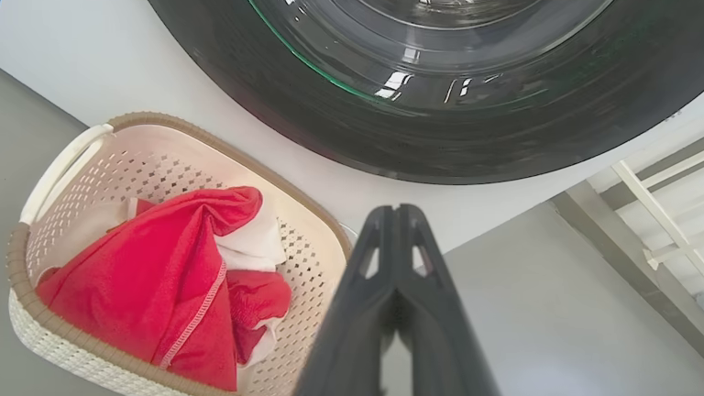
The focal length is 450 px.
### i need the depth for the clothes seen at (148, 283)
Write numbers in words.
three hundred ninety-nine millimetres

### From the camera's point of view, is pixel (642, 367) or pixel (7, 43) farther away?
pixel (642, 367)

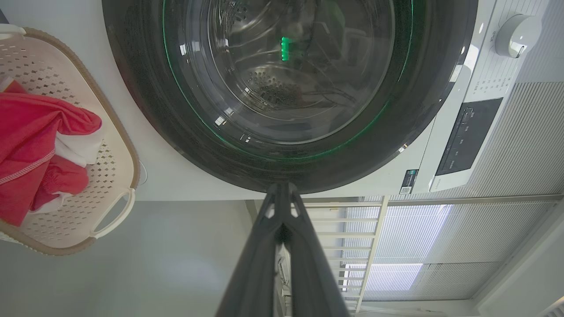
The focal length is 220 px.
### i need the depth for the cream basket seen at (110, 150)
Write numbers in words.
four hundred twenty-seven millimetres

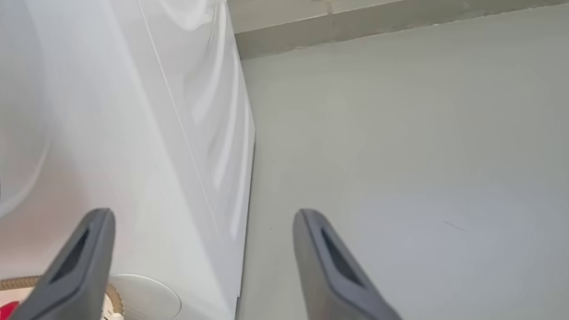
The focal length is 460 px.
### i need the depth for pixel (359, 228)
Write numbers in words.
seven hundred eleven millimetres

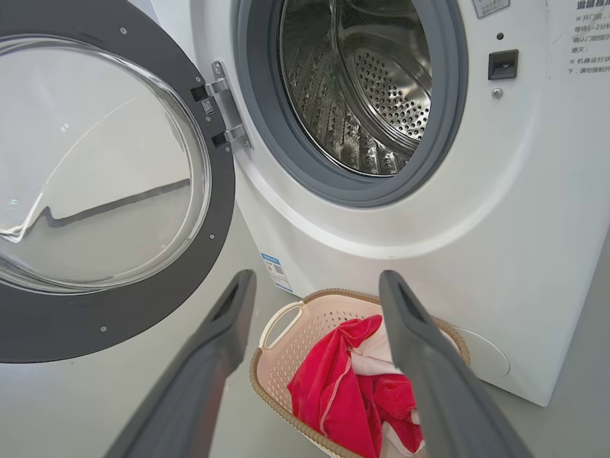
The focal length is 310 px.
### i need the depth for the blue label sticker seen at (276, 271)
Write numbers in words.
seven hundred seventy-four millimetres

